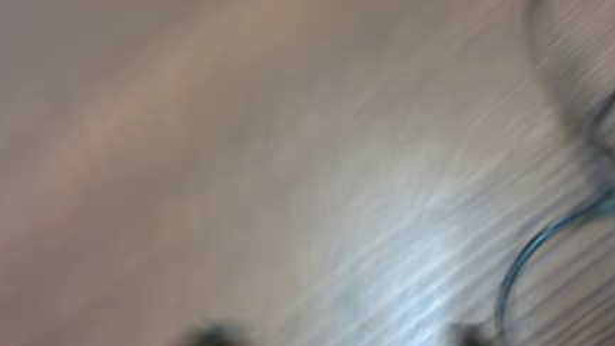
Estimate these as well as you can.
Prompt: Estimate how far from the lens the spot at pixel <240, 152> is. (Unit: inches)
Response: 15.3in.

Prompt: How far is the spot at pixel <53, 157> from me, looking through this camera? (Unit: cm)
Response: 47.2cm.

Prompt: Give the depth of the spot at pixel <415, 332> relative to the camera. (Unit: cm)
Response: 29.6cm.

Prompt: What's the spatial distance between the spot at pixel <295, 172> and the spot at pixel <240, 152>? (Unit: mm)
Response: 54mm.

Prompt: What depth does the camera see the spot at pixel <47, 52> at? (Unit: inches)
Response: 20.3in.

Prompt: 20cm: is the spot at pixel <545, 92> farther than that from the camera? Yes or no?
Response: Yes.

